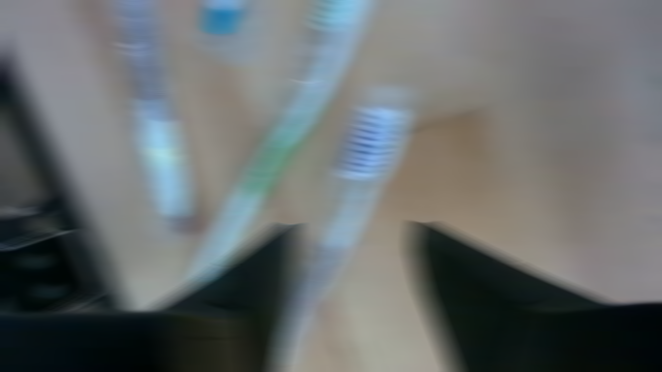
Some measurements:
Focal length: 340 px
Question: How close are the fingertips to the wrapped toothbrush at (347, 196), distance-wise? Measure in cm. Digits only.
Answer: 4.4

